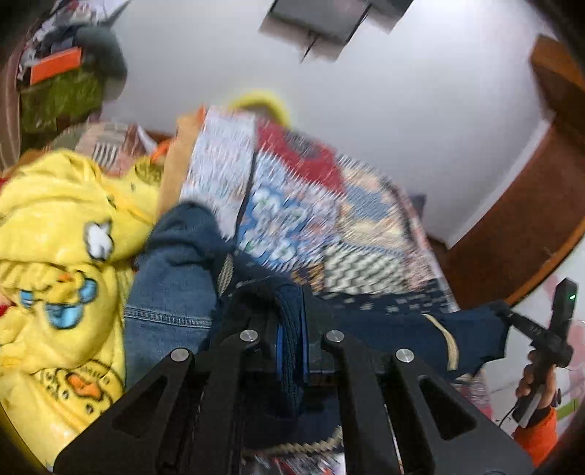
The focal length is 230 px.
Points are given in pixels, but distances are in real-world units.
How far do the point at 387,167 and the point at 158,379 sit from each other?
1536 millimetres

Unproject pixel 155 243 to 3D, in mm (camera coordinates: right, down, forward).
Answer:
(-168, 9, 239)

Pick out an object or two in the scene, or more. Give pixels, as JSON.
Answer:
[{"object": "yellow blanket", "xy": [55, 255]}]

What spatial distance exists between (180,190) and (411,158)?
1452mm

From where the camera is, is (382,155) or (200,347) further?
(382,155)

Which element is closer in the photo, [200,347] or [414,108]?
[200,347]

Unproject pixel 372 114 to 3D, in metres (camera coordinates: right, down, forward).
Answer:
(0.446, -0.682, 1.074)

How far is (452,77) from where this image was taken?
0.814 metres

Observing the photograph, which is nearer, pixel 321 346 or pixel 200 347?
pixel 321 346

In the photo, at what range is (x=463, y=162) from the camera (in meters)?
1.264

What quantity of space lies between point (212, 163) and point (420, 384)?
0.337 metres

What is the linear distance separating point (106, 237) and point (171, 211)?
0.097 m

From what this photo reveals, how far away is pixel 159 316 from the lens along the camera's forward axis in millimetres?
202

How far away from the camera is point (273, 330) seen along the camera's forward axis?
87 millimetres

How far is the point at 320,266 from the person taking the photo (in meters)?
0.366

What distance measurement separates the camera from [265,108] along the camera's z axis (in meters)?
1.050

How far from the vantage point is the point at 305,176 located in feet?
1.493

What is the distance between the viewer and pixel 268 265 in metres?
0.374
